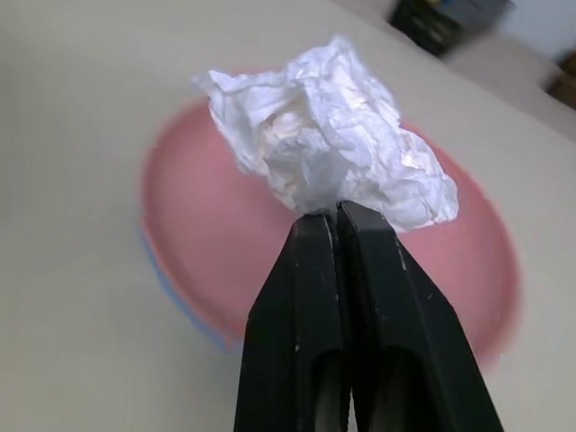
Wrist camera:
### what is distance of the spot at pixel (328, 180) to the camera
Close to 10 cm.

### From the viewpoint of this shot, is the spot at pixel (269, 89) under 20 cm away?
Yep

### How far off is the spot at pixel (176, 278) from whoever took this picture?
Estimated at 17 cm.

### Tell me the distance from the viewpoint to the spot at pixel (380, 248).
That's 7 cm.

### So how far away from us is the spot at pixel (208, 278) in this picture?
Its depth is about 19 cm.

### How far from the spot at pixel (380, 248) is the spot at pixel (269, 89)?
Around 6 cm, point to point.

